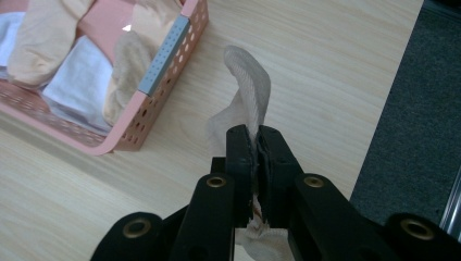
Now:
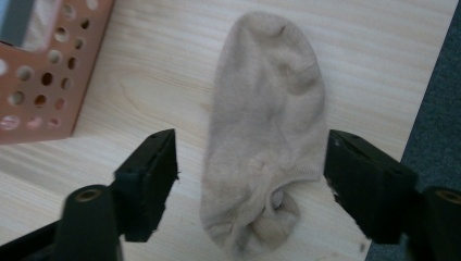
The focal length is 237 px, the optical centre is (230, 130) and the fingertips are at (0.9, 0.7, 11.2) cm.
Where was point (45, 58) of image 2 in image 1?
[149, 101]
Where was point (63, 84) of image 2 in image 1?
[148, 116]
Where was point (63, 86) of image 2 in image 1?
[148, 117]
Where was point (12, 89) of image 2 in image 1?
[133, 118]
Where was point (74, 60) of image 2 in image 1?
[157, 102]
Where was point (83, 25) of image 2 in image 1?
[167, 82]
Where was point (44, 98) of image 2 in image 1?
[139, 124]
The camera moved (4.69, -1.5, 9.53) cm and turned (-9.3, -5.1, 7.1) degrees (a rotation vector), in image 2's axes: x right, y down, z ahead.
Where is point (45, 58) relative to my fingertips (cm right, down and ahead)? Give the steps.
In image 1: (149, 101)
Lens distortion: small
Without the rotation = (149, 101) rotated by (9.3, 5.1, -7.1) degrees = (165, 71)
Shift in x = 165 − 45 = 120 px
Pixels from centre = 165 − 230 = -65 px
Depth = (focal length × move right − pixels from centre × move ahead) / shift = (237 × 4.69 − (-65) × 9.53) / 120 = (1111.53 − (-619.45)) / 120 = 1730.98 / 120 = 14.4 cm
Right of the camera ≈ -11.4 cm
Down from the camera ≈ -4.4 cm
Offset = (right, down, depth) − fingertips = (-11.4, -4.4, 14.4) − (0.9, 0.7, 11.2) = (-12.3, -5.1, 3.2) cm
Would the fingertips close on that exact spot? no
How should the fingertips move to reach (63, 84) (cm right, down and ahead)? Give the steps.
In image 1: (148, 116)
Lens distortion: small
Without the rotation = (148, 116) rotated by (9.3, 5.1, -7.1) degrees = (166, 87)
Shift in x = 166 − 63 = 103 px
Pixels from centre = 166 − 230 = -64 px
Depth = (focal length × move right − pixels from centre × move ahead) / shift = (237 × 4.69 − (-64) × 9.53) / 103 = (1111.53 − (-609.92)) / 103 = 1721.45 / 103 = 16.7 cm
Right of the camera = (x − centre x) × depth / focal length = (63 − 230) × 16.7 / 237 = -11.8 cm
Down from the camera = (y − centre y) × depth / focal length = (84 − 130) × 16.7 / 237 = -3.2 cm
Offset = (right, down, depth) − fingertips = (-11.8, -3.2, 16.7) − (0.9, 0.7, 11.2) = (-12.7, -3.9, 5.5) cm
Would the fingertips close on that exact spot? no
